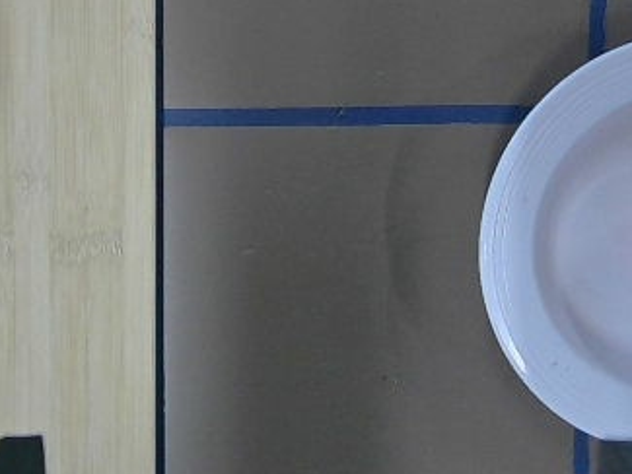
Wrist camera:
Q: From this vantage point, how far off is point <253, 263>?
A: 49.4cm
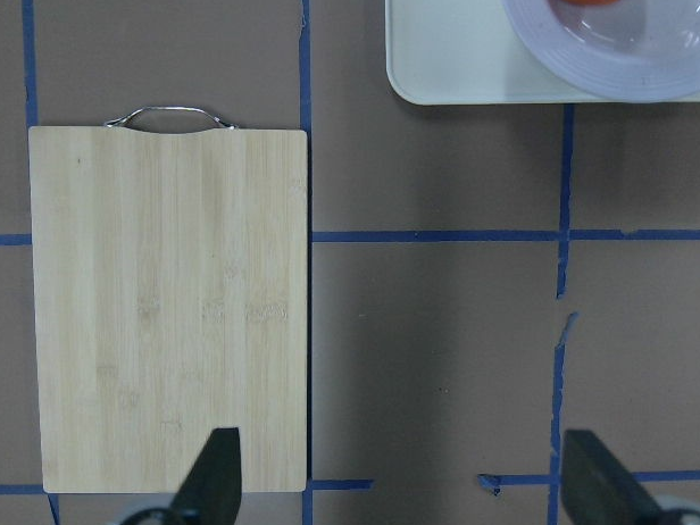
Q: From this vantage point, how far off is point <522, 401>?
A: 49.9cm
